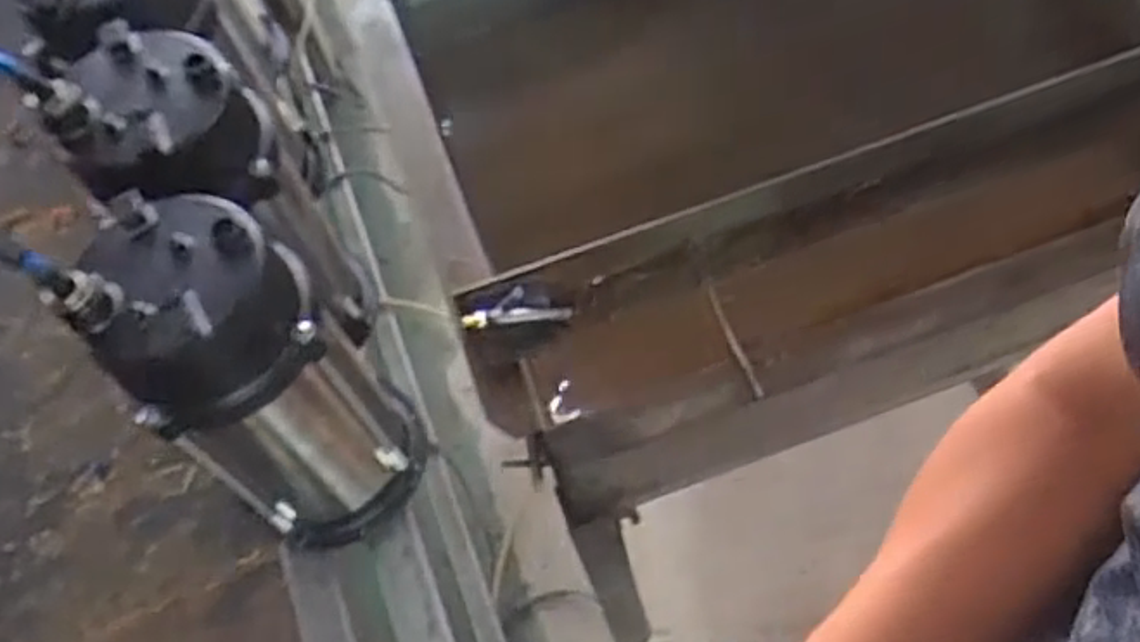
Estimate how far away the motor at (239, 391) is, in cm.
65.1
